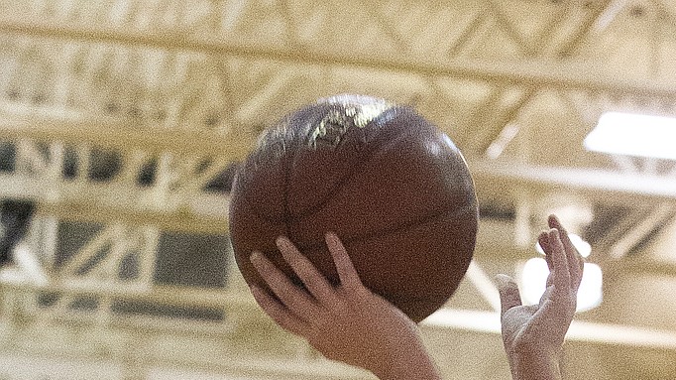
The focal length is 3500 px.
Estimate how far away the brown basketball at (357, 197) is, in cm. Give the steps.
Endpoints: (229, 211), (478, 211)
Physical size: about 32.7 cm
Apparent size = 478 - 229 = 249 px
Distance from the camera = focal length * physical size / apparent size = 3500 * 32.7 / 249 = 459.6 cm
